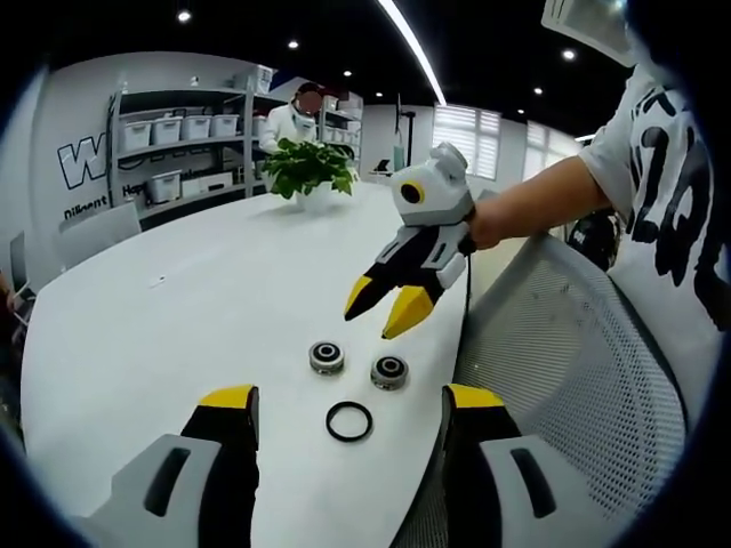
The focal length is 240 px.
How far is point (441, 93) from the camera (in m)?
3.528
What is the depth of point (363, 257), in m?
0.561
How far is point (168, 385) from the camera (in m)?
0.204
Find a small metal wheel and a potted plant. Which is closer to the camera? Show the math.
Small metal wheel: pixel (390, 371), depth ≈ 24.8 cm
Potted plant: pixel (305, 170), depth ≈ 81.5 cm
Comparison: 24.8 < 81.5
Answer: small metal wheel
